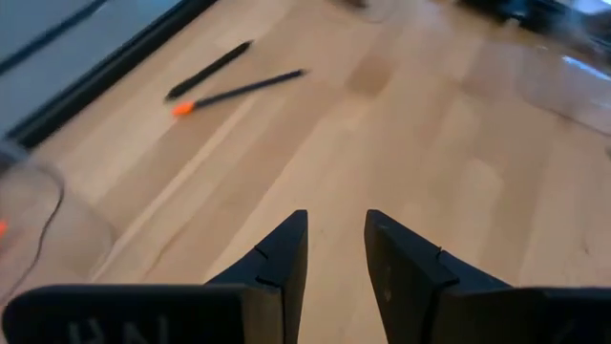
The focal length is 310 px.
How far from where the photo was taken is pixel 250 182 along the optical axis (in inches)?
13.74

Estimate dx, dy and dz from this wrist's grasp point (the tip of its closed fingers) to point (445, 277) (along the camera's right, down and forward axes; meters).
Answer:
(0.017, 0.002, -0.048)

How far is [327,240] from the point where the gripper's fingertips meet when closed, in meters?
0.226

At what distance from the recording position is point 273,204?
0.341m

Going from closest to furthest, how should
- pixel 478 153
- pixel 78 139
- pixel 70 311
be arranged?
pixel 70 311
pixel 78 139
pixel 478 153

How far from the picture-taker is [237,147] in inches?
14.43

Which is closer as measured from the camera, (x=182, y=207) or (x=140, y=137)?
(x=182, y=207)

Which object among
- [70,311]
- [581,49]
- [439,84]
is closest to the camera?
[70,311]

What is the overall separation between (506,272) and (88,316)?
1.293ft

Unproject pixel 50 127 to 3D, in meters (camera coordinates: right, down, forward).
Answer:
(-0.291, -0.054, 0.345)

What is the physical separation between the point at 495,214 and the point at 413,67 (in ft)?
0.772

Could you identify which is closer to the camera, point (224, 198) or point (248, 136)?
point (224, 198)

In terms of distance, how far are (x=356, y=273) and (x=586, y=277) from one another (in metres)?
0.261

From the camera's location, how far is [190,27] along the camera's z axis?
44.4 centimetres

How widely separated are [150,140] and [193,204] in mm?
98

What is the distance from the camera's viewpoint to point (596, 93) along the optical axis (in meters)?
0.467

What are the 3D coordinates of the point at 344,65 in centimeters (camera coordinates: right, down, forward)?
(5.2, -15.8, 44.4)

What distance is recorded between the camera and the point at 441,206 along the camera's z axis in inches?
14.20

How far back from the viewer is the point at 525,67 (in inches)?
18.95

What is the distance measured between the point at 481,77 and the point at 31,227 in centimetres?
59.2

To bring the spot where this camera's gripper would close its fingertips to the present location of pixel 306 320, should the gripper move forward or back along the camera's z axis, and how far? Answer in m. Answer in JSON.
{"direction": "forward", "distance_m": 0.183}

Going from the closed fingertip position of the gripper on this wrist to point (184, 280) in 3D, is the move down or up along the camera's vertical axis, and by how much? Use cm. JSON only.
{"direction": "down", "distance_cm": 8.2}

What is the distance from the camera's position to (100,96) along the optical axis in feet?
1.236

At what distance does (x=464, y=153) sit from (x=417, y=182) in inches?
3.27

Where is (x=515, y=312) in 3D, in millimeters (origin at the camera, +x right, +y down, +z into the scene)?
(26, 17, 38)

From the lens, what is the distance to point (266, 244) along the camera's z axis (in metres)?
0.079
